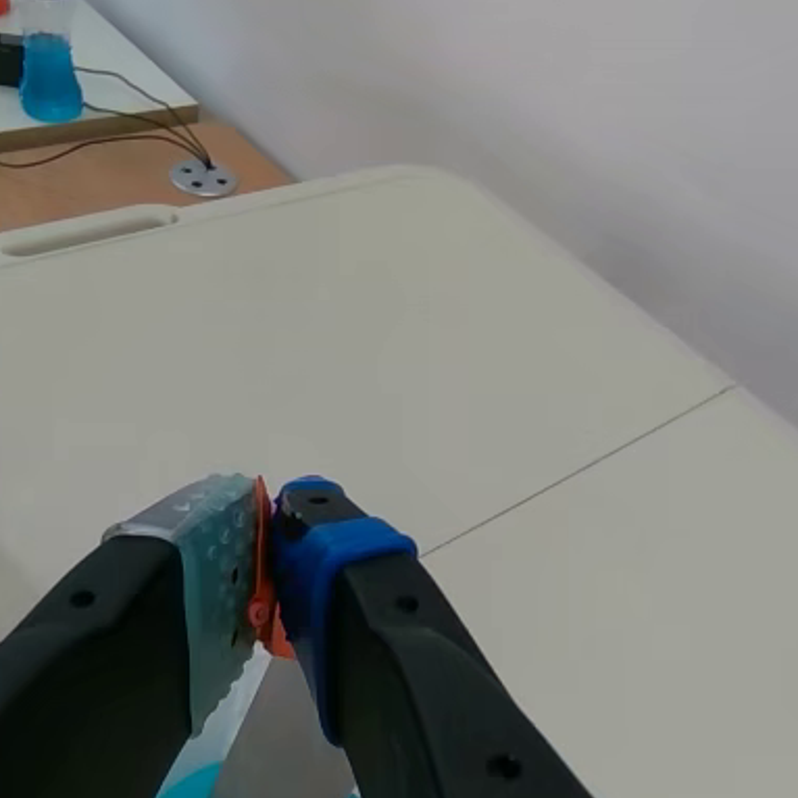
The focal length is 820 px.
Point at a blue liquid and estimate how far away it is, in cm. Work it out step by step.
Pixel: (51, 92)
Opposite edges: (23, 78), (76, 78)
Size in pixels = 76 − 23 = 53 px
True size ≈ 5.6 cm
Distance = focal length × true size / size in pixels = 820 × 5.6 / 53 = 86.6 cm
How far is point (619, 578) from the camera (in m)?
0.355
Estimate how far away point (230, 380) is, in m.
0.395
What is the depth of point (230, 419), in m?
0.378
